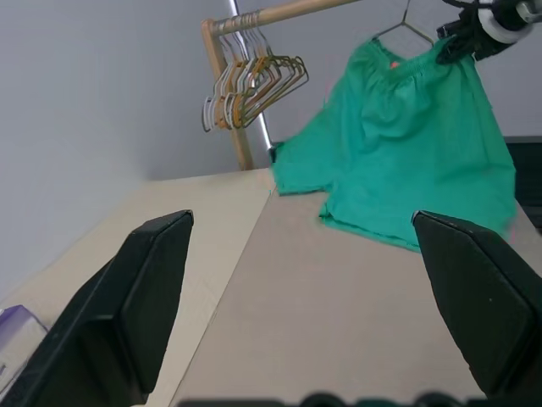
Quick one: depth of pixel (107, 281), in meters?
roughly 0.065 meters
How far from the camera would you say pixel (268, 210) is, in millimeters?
roughly 587 millimeters
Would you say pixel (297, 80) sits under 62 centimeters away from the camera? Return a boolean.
false
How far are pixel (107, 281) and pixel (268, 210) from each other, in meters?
roughly 0.523 meters
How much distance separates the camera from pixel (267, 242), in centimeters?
roughly 50.3 centimeters
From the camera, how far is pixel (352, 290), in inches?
roughly 14.8 inches
